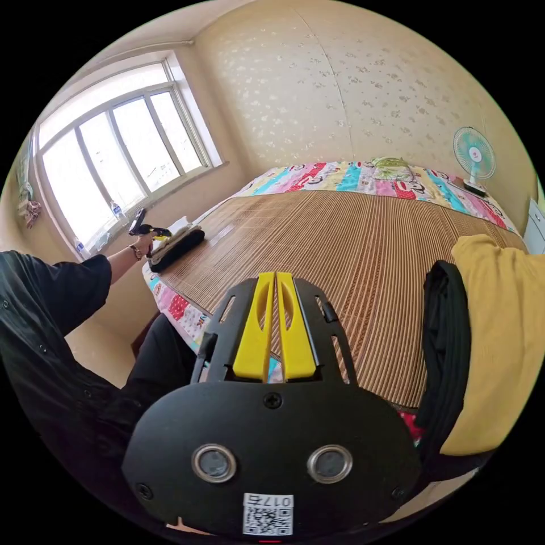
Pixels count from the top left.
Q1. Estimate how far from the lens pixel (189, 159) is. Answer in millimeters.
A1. From the lens, pixel (189, 159) is about 1734 mm away.

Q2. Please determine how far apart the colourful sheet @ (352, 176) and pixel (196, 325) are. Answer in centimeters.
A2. A string stretched from the colourful sheet @ (352, 176) to pixel (196, 325) would measure 149.2 cm.

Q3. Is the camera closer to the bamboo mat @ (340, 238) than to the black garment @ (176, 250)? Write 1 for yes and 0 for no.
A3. 1

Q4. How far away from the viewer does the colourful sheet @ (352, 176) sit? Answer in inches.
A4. Seen from the camera, the colourful sheet @ (352, 176) lies at a depth of 42.0 in.

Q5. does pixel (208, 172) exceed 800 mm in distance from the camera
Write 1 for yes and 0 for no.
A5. 1

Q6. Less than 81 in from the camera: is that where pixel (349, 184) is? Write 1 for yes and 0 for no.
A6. 1

